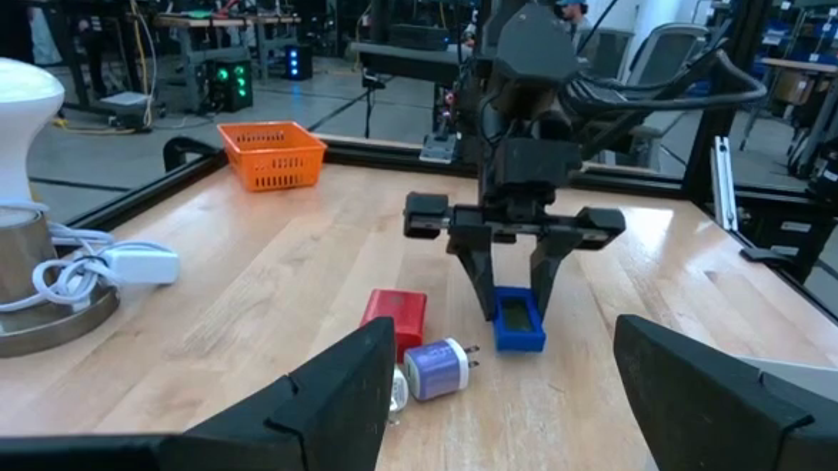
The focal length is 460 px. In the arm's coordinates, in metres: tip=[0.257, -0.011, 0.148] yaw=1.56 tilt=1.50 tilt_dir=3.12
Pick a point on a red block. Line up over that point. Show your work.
Red block: at (391, 303)
Spot straight below the gripper: below the picture
Gap right in the picture ≈ -0.051 m
Gap up in the picture ≈ 0.208 m
Picture right, in the arm's axes = (cos(yaw), sin(yaw)) = (cos(1.56), sin(1.56)) = (0.011, 1.000)
Picture up, in the arm's axes = (-sin(yaw), cos(yaw)) = (-1.000, 0.011)
Move = gap right × picture right + gap up × picture up = -0.051 × (0.011, 1.000) + 0.208 × (-1.000, 0.011) = (-0.209, -0.049) m
New position = tip + move = (0.257, -0.011) + (-0.209, -0.049) = (0.048, -0.060) m
Length of the move = √((-0.209)² + (-0.049)²) = 0.215 m
Lined up already (within 0.02 m)? 0.215 ≥ 0.02, so no
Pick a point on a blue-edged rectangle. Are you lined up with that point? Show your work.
Blue-edged rectangle: at (518, 321)
Spot straight below the gripper: below the picture
Gap right in the picture ≈ 0.046 m
Gap up in the picture ≈ 0.207 m
Picture right, in the arm's axes = (cos(yaw), sin(yaw)) = (cos(1.56), sin(1.56)) = (0.011, 1.000)
Picture up, in the arm's axes = (-sin(yaw), cos(yaw)) = (-1.000, 0.011)
Move = gap right × picture right + gap up × picture up = 0.046 × (0.011, 1.000) + 0.207 × (-1.000, 0.011) = (-0.206, 0.048) m
New position = tip + move = (0.257, -0.011) + (-0.206, 0.048) = (0.051, 0.037) m
Length of the move = √((-0.206)² + 0.048²) = 0.212 m
Lined up (within 0.02 m)? 0.212 ≥ 0.02, so no
